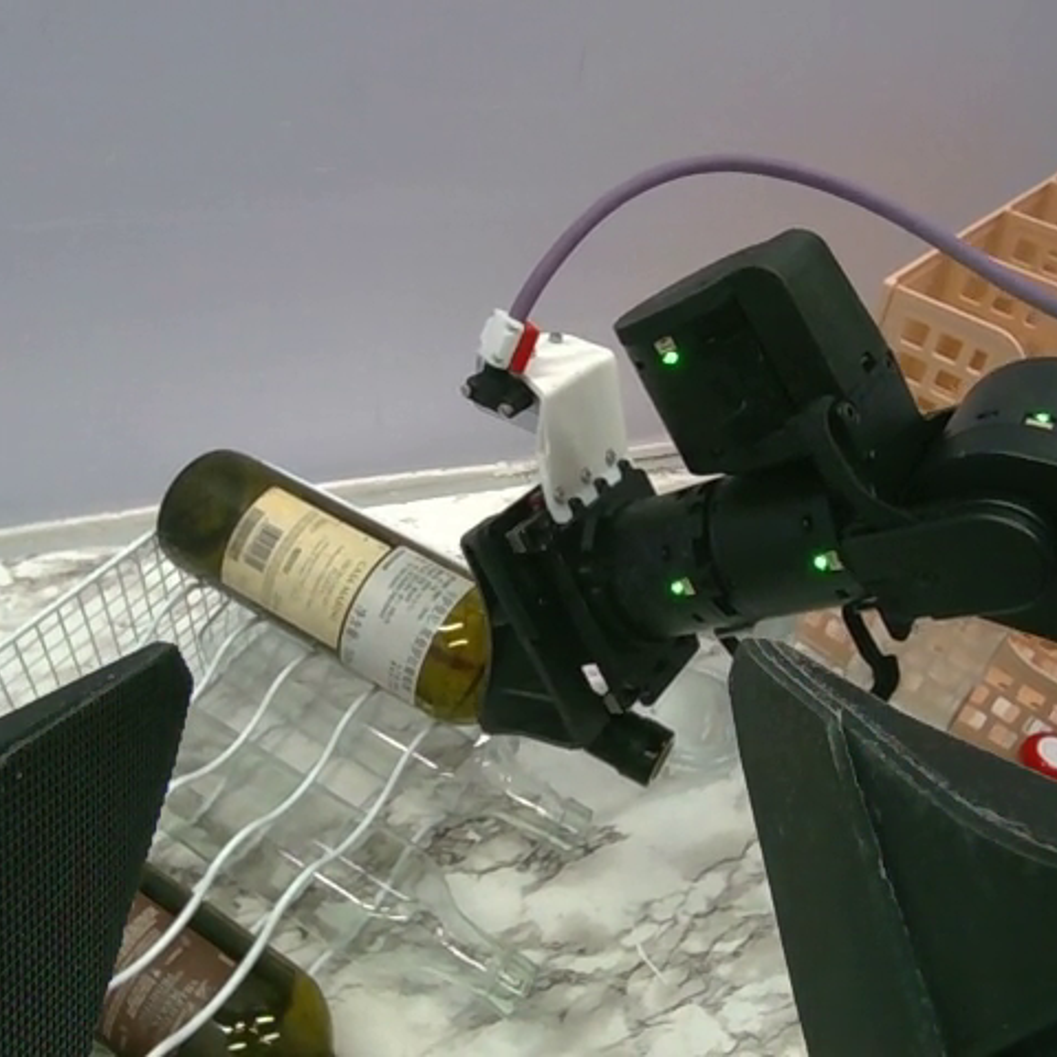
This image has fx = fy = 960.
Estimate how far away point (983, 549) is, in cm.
26.6
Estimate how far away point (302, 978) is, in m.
0.44
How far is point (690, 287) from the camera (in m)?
0.31
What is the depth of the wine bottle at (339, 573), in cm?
48.7
